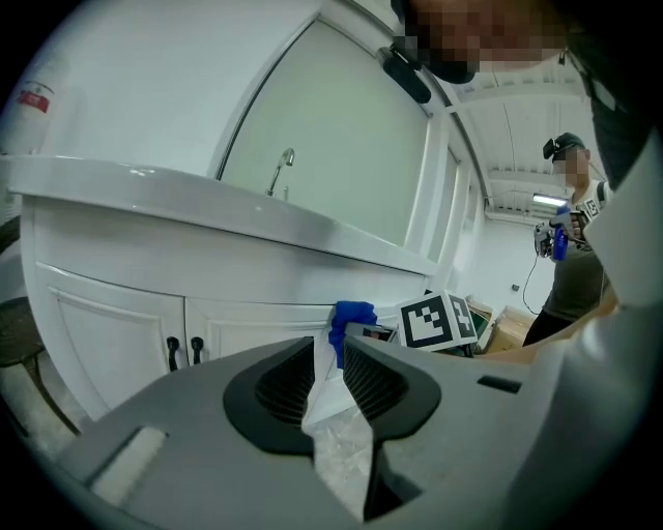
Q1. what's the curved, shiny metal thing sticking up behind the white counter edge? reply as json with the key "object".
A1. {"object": "faucet"}

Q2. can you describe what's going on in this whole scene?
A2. it's a fisheye view from a gripper with two black ribbed fingers, in a bright white room with a counter, a faucet and cabinets. a person with a blurred face leans in close at the top right, and another person in a cap stands further back holding some equipment. there's also something blue and a black and white patterned marker near the gripper's tips.

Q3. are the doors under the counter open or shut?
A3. the doors under the counter are shut.

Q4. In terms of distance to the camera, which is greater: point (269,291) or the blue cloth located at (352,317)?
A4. the blue cloth located at (352,317)

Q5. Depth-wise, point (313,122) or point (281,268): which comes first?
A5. point (281,268)

